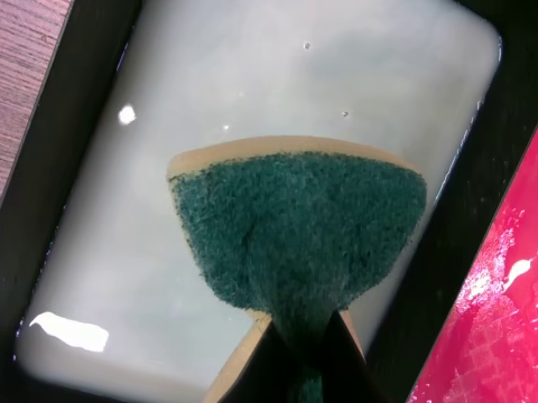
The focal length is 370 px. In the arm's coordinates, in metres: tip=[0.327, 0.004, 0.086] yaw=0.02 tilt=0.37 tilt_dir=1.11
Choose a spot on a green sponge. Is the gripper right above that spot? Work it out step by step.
Green sponge: at (302, 206)
Where the gripper would land: (274, 243)
Offset right in the picture ~ -0.001 m
Offset up in the picture ~ 0.033 m
Picture right, in the arm's axes = (cos(yaw), sin(yaw)) = (cos(0.02), sin(0.02)) = (1.000, 0.020)
Picture up, in the arm's axes = (-sin(yaw), cos(yaw)) = (-0.020, 1.000)
Move = offset right * picture right + offset up * picture up = -0.001 * (1.000, 0.020) + 0.033 * (-0.020, 1.000) = (-0.002, 0.033) m
Target = tip + move = (0.327, 0.004) + (-0.002, 0.033) = (0.325, 0.037) m
Distance to move = sqrt((-0.002)**2 + 0.033**2) = 0.033 m
Lined up (within 0.02 m)? 0.033 >= 0.02, so no
